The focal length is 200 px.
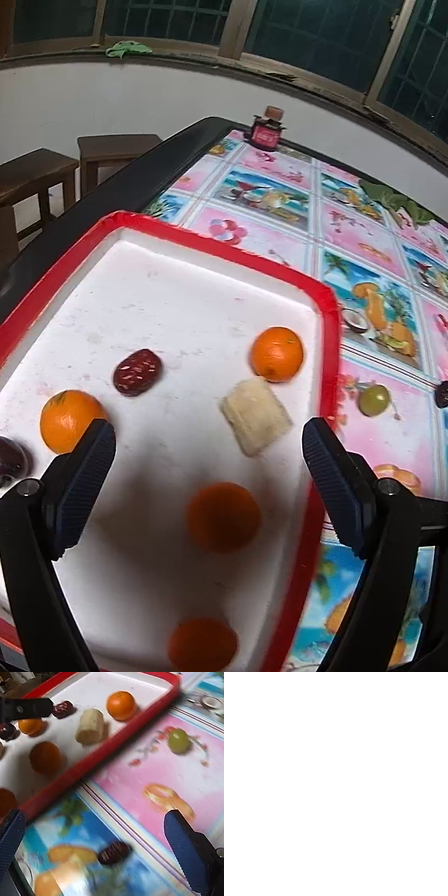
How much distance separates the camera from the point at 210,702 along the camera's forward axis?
23.1 cm

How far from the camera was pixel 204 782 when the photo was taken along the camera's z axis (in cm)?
18.0

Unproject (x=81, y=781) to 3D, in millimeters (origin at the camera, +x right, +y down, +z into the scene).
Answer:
(-33, -2, 216)

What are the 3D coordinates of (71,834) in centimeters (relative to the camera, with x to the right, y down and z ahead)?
(-3.7, 4.8, 18.5)

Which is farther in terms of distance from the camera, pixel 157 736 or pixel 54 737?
pixel 54 737

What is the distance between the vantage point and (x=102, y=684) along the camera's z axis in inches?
12.07

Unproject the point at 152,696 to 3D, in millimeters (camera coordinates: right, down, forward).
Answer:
(59, -122, 262)

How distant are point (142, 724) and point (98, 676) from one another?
17.5 centimetres

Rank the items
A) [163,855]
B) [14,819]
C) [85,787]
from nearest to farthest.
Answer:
[14,819] → [163,855] → [85,787]

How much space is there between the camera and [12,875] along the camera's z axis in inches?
6.66

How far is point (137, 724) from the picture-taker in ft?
0.699

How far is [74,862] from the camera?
0.169 m

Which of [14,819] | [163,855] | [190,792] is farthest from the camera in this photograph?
[190,792]

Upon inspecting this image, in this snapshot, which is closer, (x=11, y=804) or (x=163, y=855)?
(x=163, y=855)

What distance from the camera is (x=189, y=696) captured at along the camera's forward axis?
247 mm

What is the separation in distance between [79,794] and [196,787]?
4.57 inches

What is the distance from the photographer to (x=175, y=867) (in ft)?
0.484

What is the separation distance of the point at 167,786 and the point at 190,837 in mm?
102

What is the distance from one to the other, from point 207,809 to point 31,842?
170 millimetres

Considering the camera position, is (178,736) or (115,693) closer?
(178,736)

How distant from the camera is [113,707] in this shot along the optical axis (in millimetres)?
229

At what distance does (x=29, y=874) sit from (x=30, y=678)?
215.4cm

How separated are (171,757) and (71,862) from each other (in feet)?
0.467
